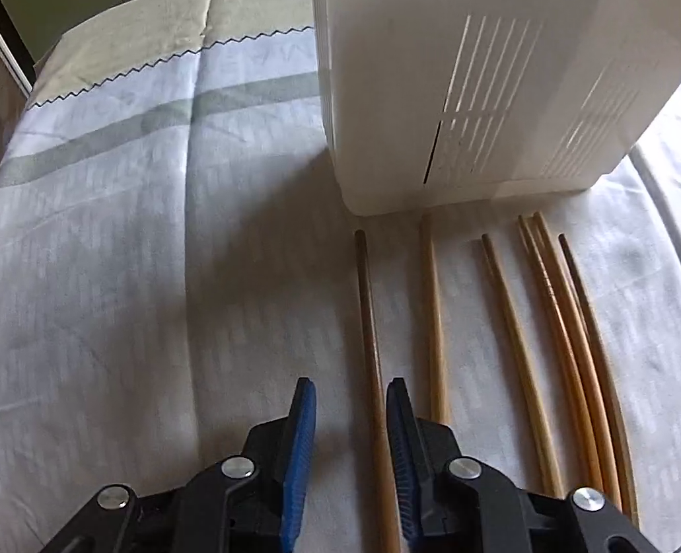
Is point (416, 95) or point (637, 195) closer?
point (416, 95)

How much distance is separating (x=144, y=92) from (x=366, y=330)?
0.641 feet

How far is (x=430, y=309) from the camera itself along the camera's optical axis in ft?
0.49

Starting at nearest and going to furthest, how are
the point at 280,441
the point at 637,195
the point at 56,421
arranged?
1. the point at 280,441
2. the point at 56,421
3. the point at 637,195

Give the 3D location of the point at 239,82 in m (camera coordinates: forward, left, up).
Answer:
(0.207, 0.057, 0.110)

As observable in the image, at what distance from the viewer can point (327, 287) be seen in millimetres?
156

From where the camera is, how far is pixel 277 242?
0.16 m

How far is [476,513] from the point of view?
0.209ft

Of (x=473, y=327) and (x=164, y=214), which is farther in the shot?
(x=164, y=214)

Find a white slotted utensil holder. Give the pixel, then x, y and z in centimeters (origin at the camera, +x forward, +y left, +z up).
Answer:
(485, 24), at (8.3, -3.6, 6.3)

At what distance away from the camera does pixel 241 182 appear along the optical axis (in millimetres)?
177

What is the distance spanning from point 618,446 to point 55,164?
31.6 centimetres

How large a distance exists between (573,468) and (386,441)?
0.07 meters

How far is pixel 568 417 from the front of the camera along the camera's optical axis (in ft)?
0.43

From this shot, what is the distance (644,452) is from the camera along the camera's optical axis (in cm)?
12.4

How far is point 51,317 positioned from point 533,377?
0.674 ft

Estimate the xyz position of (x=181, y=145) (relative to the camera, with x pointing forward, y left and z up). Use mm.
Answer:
(188, 80, 67)

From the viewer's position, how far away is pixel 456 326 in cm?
14.9
